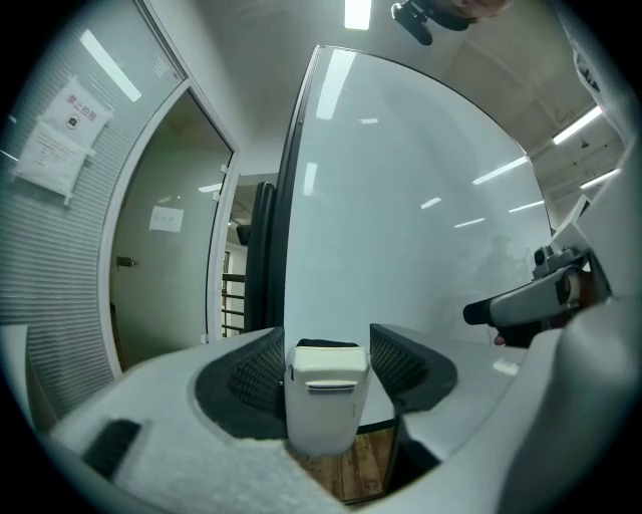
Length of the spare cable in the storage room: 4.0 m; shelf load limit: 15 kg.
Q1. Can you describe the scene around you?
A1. I'm in an indoor space with a large, pale glossy panel in front of me and a door with a sheet of paper on it to the left. A white object with a dark top sits between two dark, textured pads in the foreground. Bright strip lights shine overhead and reflect off the panel.

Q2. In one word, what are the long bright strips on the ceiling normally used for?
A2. Lighting

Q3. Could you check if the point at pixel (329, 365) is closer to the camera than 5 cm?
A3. No

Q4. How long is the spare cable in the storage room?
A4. 4.0 m

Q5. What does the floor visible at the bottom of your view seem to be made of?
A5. Wood or wood-look planks

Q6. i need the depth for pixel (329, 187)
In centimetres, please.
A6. Roughly 17.0 cm

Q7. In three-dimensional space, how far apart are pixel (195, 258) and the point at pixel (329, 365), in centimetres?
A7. Roughly 149.2 cm

